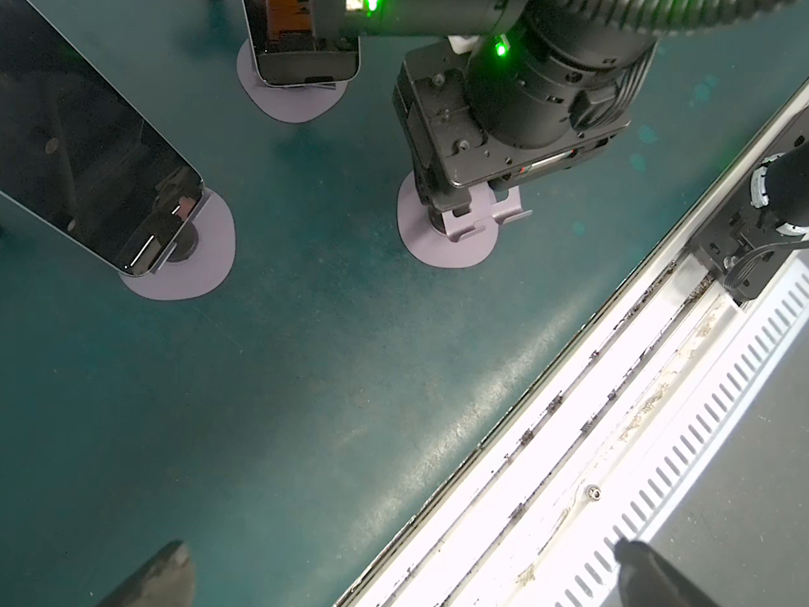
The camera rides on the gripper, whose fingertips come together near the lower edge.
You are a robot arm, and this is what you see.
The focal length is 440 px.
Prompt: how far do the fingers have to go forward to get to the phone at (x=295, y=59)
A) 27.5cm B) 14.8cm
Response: A)

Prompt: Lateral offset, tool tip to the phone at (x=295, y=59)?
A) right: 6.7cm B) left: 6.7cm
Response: B)

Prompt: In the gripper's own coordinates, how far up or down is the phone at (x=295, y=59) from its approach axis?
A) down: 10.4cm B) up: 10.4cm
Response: B)

